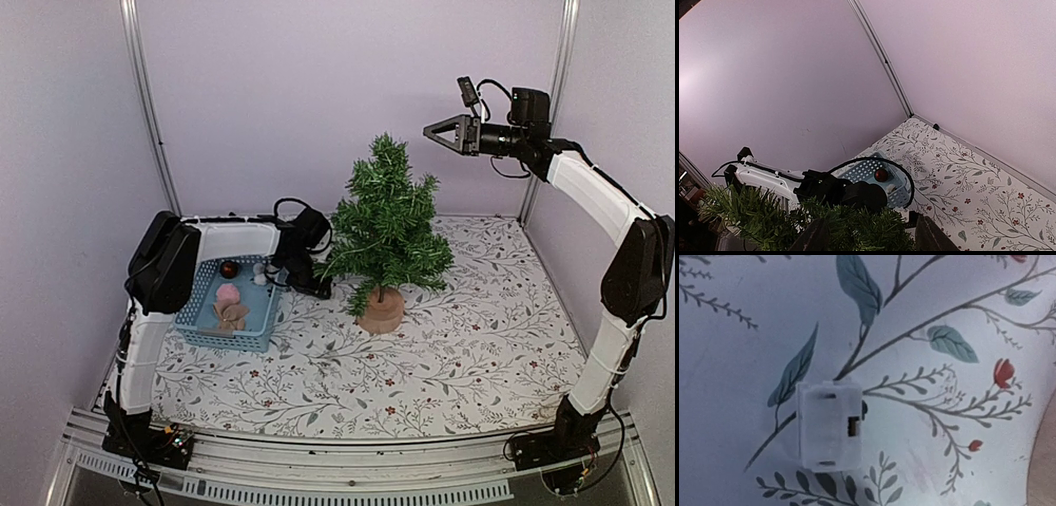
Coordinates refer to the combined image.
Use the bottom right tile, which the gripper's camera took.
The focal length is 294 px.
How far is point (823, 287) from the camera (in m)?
0.090
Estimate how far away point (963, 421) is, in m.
0.103
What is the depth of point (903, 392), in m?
0.097
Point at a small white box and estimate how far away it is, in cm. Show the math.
Position in the image: (829, 424)
Endpoints: (830, 381), (830, 471)
Apparent size = 471 - 381 = 90 px
True size ≈ 3.0 cm
Depth = focal length × true size / apparent size = 294 × 3.0 / 90 = 9.8 cm
